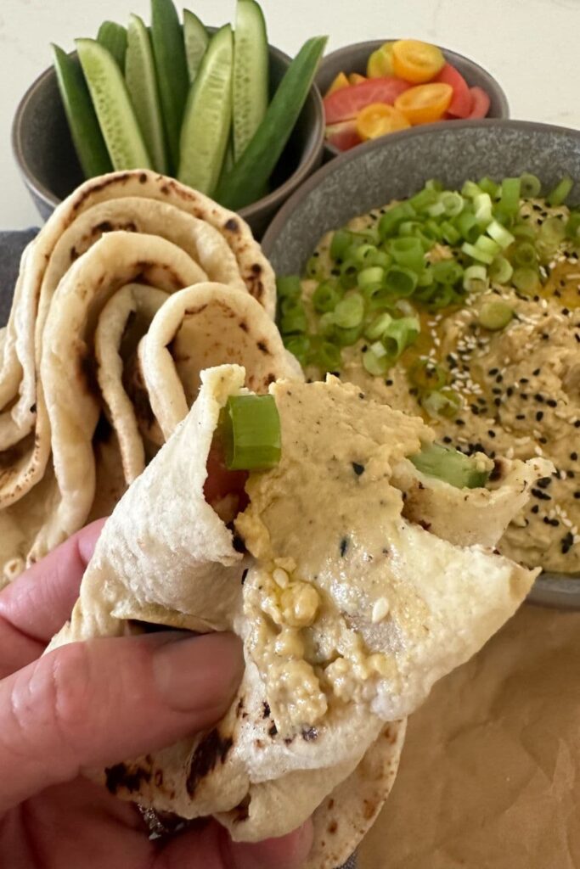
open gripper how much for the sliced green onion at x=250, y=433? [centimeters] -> Approximately 1.4 cm.
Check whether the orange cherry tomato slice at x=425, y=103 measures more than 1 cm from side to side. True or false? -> True.
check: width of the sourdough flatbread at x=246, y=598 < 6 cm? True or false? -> False.
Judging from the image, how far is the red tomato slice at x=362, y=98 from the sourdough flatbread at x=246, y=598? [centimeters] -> Approximately 30.8 cm.
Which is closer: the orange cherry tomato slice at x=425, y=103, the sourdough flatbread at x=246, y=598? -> The sourdough flatbread.
